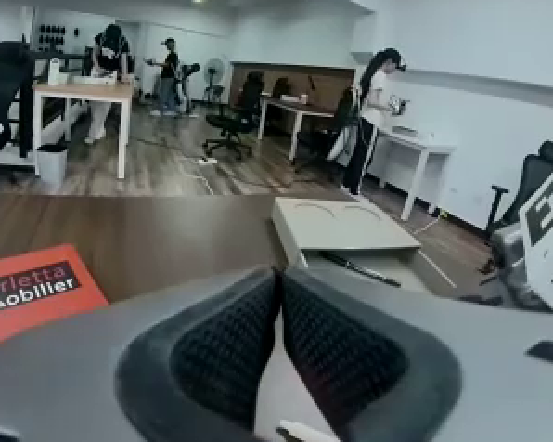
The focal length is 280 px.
From the viewpoint, the point at (420, 106) is farther than the point at (503, 103) by approximately 70 cm.
From the viewpoint, the point at (425, 4) is farther than the point at (288, 242) by approximately 163 cm.
From the viewpoint, the point at (529, 108) is farther than the point at (99, 283) by approximately 144 cm.
The distance of the point at (425, 4) from the point at (529, 108) is about 150 cm.
The depth of the point at (117, 262) is 38 cm.
